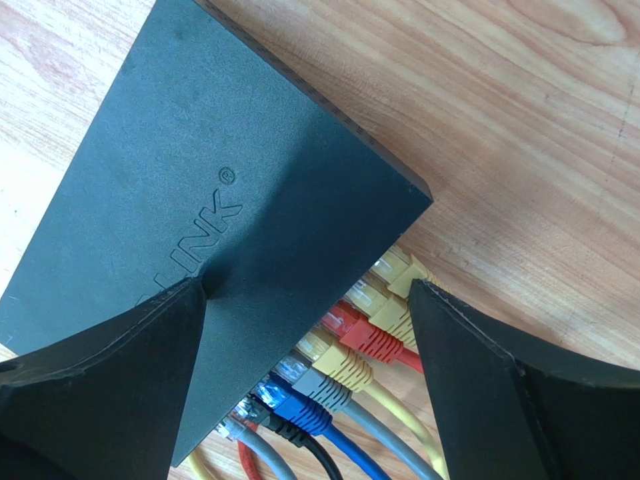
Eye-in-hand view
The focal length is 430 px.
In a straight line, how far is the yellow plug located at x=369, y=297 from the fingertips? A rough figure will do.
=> 2 cm
